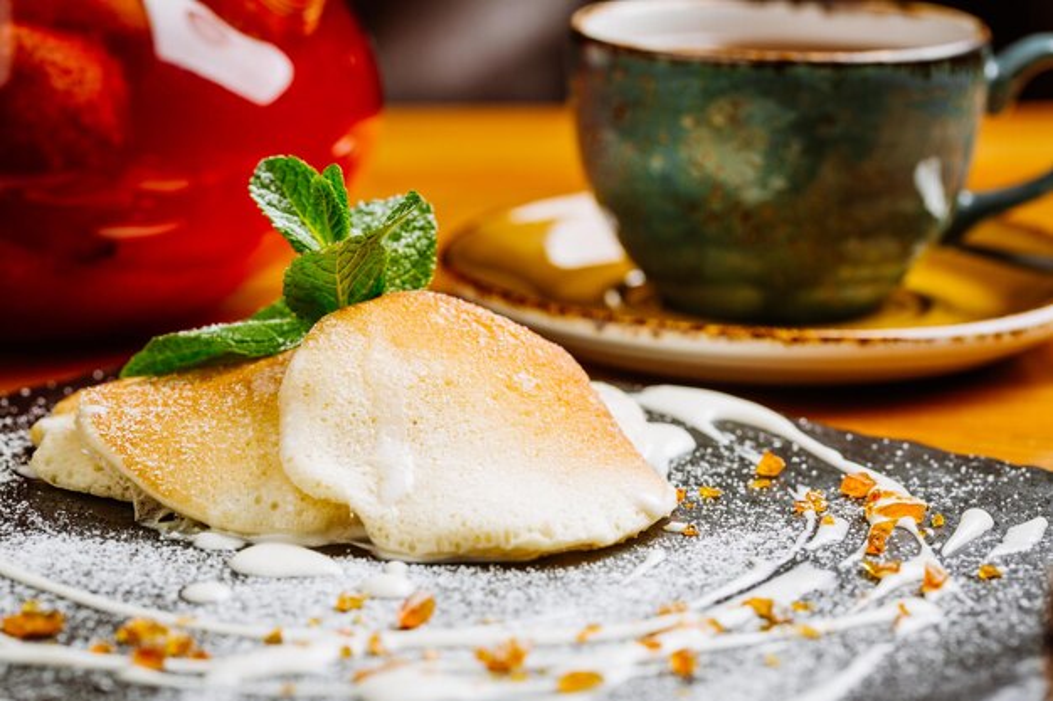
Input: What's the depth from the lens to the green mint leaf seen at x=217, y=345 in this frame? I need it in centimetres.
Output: 43
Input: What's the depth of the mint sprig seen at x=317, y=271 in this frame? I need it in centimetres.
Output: 42
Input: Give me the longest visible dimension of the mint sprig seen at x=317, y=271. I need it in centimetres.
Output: 6
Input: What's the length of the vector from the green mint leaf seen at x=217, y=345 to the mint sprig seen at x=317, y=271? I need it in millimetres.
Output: 24
